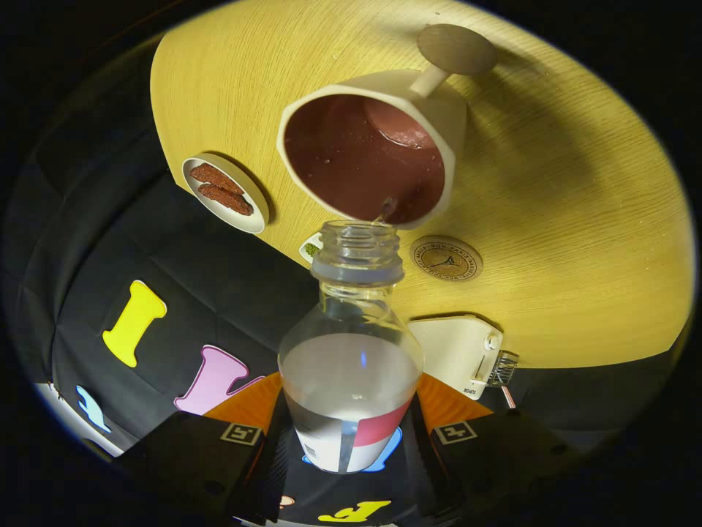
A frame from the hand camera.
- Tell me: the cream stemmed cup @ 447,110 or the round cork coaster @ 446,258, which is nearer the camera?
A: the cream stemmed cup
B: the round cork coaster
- A
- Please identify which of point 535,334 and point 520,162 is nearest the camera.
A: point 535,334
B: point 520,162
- B
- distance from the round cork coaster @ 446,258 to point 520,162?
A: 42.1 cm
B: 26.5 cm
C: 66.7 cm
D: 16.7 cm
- D
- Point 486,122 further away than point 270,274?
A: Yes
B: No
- B
